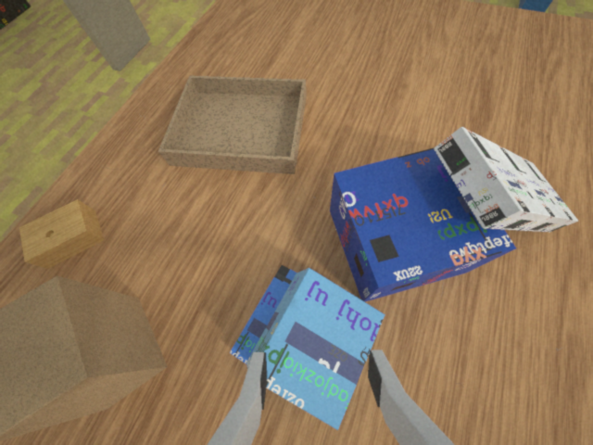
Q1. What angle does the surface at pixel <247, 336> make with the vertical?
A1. about 90 deg

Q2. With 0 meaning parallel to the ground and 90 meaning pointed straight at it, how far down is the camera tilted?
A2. about 65 deg

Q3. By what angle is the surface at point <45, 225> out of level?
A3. about 1 deg

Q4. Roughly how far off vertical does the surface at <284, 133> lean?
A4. about 90 deg

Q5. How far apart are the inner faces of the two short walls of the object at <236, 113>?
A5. about 15 cm

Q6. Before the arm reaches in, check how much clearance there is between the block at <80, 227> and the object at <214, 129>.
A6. about 10 cm

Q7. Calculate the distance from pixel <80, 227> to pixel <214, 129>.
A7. about 19 cm

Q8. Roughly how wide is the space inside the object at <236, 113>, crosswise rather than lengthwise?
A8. about 12 cm

